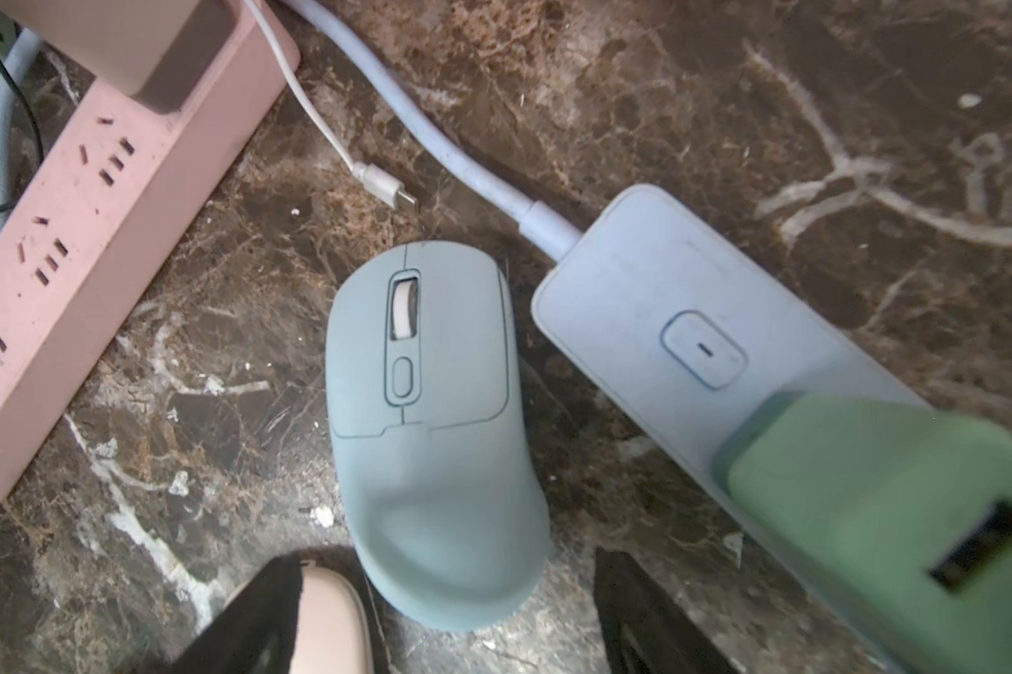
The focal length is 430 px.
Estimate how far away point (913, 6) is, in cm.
11.9
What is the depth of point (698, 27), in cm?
13.2
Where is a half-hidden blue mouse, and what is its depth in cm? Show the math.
Position in the image: (440, 489)
Edge pixels: (333, 455), (523, 422)
Size in the image = √((523 - 333)² + (455 - 422)²) = 193 px
Physical size ≈ 5.2 cm
Distance from the camera = focal length × physical size / size in the image = 430 × 5.2 / 193 = 11.6 cm
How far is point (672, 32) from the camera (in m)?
0.133
